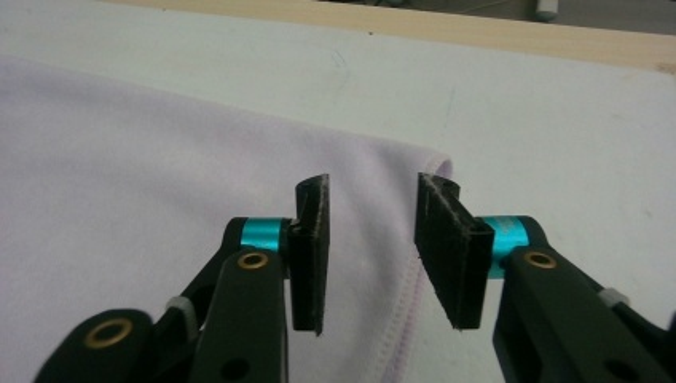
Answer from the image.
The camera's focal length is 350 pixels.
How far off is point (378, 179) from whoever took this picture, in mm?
186 millimeters.

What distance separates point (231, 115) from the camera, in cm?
22.6 centimeters.

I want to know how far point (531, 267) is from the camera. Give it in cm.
6.4 centimeters.

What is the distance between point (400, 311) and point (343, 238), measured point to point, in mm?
43 millimeters.

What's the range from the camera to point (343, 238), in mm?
168 millimeters.

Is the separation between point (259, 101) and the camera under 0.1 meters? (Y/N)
N.

